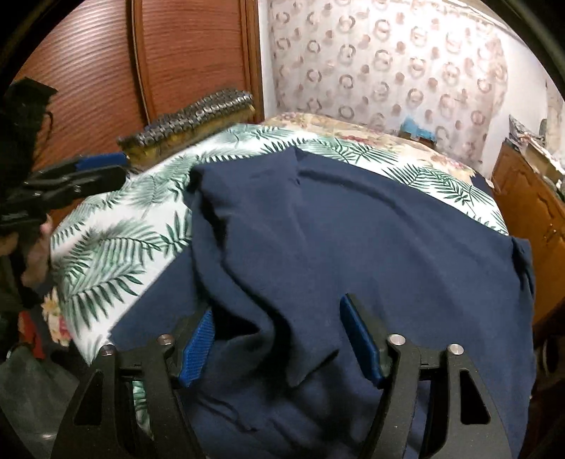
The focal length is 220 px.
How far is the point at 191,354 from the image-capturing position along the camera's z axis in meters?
0.068

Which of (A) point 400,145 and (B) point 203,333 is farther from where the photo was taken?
(A) point 400,145

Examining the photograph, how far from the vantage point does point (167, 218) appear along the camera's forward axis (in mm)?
199

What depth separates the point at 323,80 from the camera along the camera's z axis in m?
1.583

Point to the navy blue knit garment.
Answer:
(353, 247)

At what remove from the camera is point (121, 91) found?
491 mm

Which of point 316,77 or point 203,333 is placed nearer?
point 203,333

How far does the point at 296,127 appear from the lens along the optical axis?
115.9 centimetres

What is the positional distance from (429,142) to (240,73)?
145.9 centimetres

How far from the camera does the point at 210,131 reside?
1.153 feet

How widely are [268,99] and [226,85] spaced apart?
119.2 cm

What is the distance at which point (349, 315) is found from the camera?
93mm

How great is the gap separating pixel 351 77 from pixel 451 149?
107.8 centimetres

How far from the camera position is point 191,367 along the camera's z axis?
0.065 metres

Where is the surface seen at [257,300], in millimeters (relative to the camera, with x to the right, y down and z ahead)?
(-12, 30, 109)

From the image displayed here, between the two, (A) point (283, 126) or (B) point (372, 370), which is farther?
(A) point (283, 126)

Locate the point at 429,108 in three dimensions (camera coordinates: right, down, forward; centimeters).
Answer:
(123.7, -111.6, 128.3)

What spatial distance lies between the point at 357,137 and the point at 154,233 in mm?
1252
